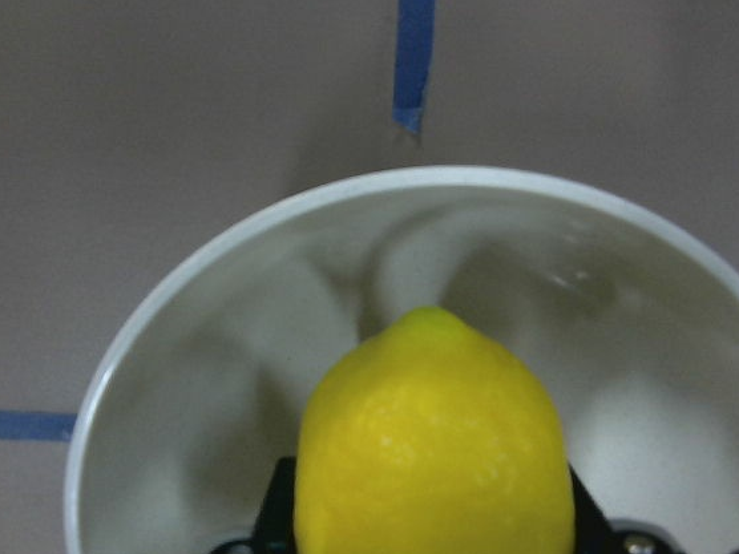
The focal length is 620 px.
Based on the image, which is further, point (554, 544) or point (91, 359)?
point (91, 359)

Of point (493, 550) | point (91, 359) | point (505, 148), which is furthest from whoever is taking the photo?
point (91, 359)

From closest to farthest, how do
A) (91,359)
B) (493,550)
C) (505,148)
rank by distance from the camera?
(493,550) < (505,148) < (91,359)

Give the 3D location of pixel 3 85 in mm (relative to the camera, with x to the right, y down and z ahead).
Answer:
(-103, -54, 172)

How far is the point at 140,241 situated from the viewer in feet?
0.599

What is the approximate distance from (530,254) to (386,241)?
0.042 metres

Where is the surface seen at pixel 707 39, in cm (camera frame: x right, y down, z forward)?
(9.0, -6.3, 16.2)

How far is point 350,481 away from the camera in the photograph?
0.119 metres

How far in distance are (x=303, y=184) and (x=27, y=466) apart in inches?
5.18

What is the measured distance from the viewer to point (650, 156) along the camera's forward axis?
0.171 meters

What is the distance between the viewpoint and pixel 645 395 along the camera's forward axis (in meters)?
0.188

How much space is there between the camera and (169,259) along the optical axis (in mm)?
184

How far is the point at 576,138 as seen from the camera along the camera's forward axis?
0.170 metres

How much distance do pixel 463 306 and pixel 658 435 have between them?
0.074m

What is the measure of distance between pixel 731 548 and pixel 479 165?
14.5 cm

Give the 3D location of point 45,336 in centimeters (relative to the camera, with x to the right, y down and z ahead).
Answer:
(-10.0, 1.8, 19.1)

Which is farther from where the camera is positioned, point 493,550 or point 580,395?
point 580,395

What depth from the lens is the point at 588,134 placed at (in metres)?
0.170

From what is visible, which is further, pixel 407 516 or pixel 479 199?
pixel 479 199

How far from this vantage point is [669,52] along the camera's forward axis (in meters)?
0.163

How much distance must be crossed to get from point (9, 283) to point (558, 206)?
0.538ft

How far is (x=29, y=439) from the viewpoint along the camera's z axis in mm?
200

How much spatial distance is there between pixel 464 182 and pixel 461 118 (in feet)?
0.059
